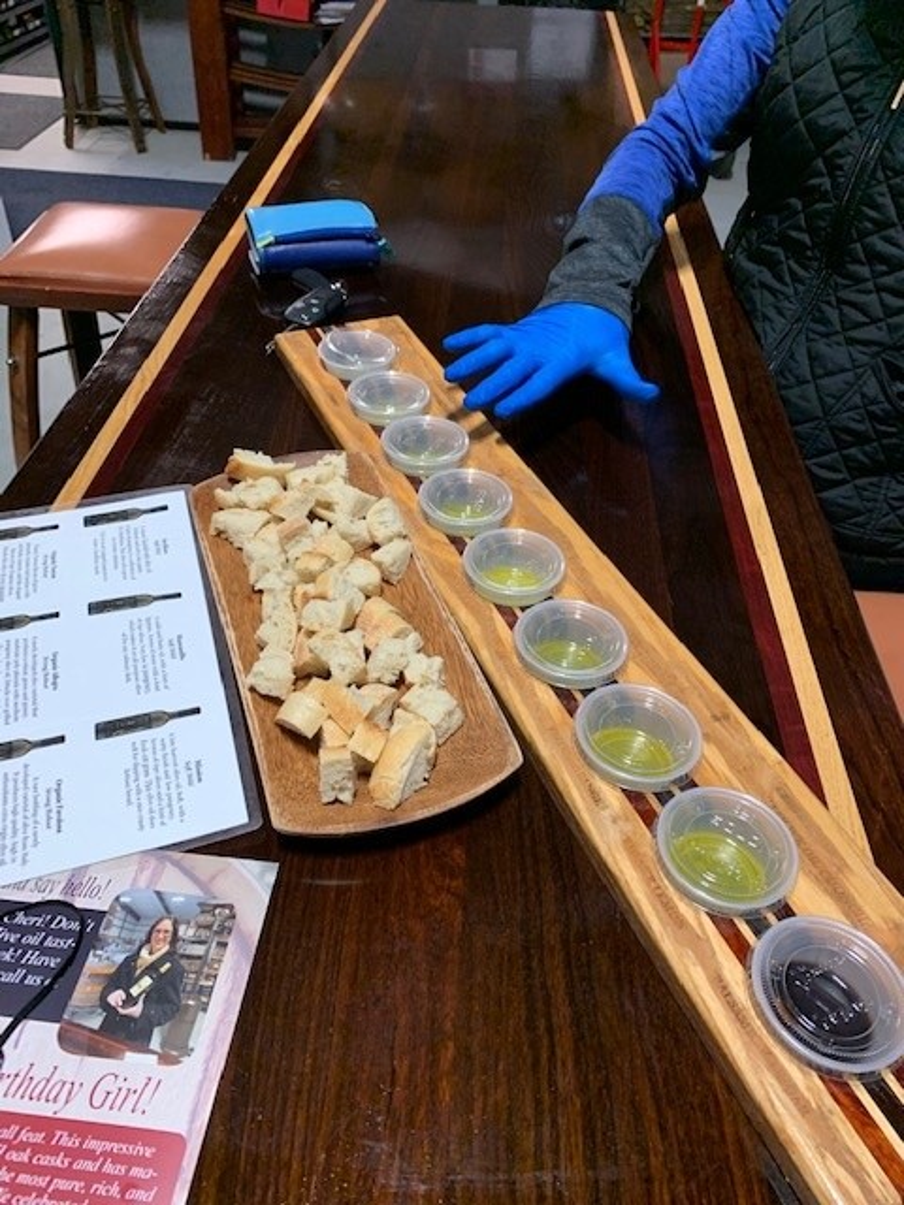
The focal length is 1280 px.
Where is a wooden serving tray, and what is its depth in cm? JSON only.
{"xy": [298, 754], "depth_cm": 68.0}
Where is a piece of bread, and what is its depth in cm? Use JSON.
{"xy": [403, 765], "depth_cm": 65.6}
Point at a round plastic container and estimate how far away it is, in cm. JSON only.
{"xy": [726, 850], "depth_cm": 66.1}
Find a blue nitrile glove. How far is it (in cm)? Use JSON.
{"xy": [545, 356], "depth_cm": 92.9}
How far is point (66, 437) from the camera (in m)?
0.870
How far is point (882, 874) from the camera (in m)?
0.651
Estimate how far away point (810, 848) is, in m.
0.658
